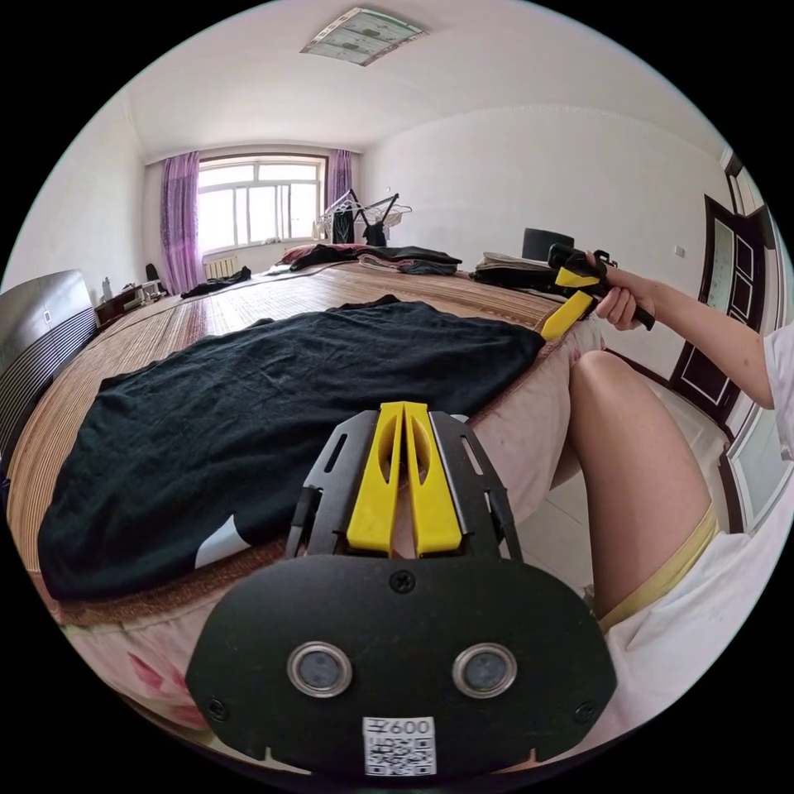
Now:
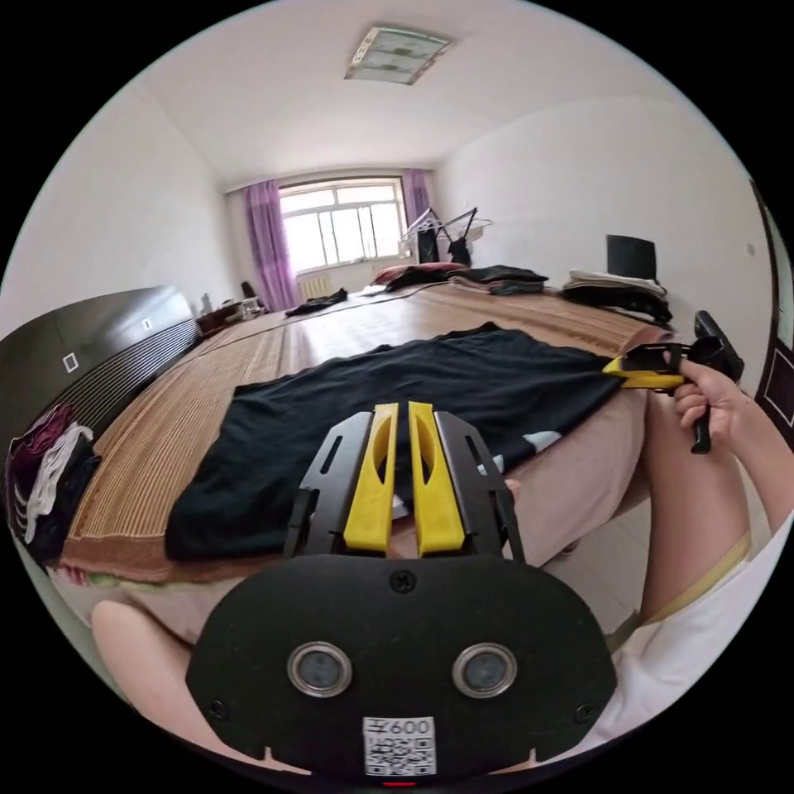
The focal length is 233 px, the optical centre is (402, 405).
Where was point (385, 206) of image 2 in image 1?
[305, 186]
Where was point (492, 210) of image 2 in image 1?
[414, 198]
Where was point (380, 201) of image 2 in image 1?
[301, 180]
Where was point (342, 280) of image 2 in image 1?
[249, 261]
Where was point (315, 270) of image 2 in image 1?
[223, 251]
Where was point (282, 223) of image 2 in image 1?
[196, 199]
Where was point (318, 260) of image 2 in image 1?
[228, 240]
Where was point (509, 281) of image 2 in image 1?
[420, 261]
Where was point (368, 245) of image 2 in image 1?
[282, 225]
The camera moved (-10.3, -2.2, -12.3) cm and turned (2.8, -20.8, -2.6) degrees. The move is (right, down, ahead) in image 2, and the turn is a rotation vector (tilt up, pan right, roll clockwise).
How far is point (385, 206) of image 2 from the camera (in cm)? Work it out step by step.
Match in image 1: (305, 186)
Lens distortion: too large to triangulate
Estimated depth ≈ 529.1 cm
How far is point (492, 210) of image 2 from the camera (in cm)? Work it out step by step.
Match in image 1: (414, 198)
Lens distortion: too large to triangulate
Estimated depth ≈ 391.0 cm
